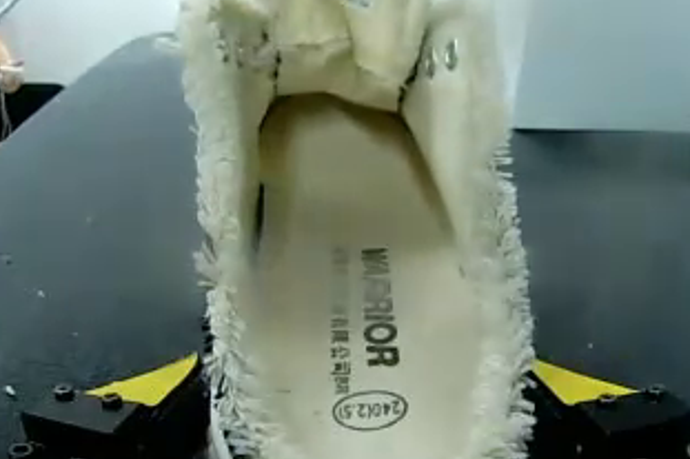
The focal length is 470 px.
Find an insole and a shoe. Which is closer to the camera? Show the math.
Insole: pixel (364, 324), depth: about 12.6 cm
Shoe: pixel (364, 253), depth: about 14.7 cm
Comparison: 12.6 < 14.7
Answer: insole
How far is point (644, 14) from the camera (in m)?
0.30
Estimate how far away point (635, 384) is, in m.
0.13
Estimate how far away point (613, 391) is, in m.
0.08
